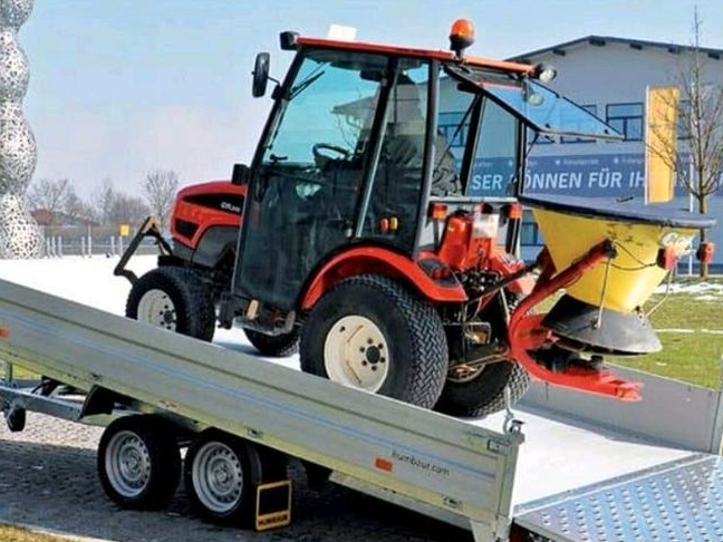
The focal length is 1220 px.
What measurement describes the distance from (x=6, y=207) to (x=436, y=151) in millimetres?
21859

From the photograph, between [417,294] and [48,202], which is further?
[48,202]

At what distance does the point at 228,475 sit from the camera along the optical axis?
707 cm

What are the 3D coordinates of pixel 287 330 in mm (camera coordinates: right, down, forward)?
(-450, 362, 7373)

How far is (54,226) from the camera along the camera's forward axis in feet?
221

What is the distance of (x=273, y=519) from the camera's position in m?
7.01

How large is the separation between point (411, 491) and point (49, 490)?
3187mm

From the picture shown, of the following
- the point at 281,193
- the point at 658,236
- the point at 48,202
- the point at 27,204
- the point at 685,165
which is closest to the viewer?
the point at 658,236

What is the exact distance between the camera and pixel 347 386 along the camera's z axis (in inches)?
244

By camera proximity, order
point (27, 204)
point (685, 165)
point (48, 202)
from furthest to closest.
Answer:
1. point (48, 202)
2. point (685, 165)
3. point (27, 204)

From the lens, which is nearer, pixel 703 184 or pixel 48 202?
pixel 703 184

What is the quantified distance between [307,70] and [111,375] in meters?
2.17

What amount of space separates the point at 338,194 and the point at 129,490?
7.43 ft

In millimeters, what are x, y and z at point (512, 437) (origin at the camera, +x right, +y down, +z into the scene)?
(694, 766, 5598)

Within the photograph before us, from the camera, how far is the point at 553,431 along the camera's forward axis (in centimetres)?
779

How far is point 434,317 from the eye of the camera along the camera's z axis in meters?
6.66

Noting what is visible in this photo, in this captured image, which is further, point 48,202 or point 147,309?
point 48,202

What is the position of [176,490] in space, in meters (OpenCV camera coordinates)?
(-1.17, 1.39, 7.72)

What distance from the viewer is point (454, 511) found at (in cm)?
592

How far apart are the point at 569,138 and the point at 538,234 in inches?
31.7

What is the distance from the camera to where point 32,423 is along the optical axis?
10.8m

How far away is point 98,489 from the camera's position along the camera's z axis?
8178mm

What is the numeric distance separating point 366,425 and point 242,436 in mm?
870
